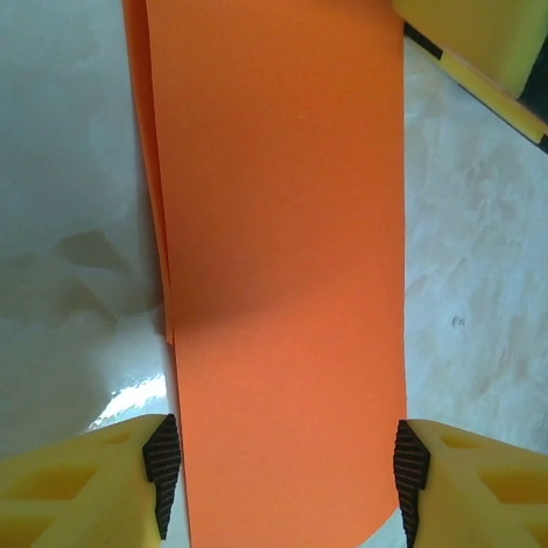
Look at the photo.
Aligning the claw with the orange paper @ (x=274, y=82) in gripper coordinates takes 4 mm to the left and 64 mm up.
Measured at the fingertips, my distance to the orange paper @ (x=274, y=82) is 87 mm.
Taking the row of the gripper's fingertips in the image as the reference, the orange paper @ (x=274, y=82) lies above it.
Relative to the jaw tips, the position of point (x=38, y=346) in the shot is higher.
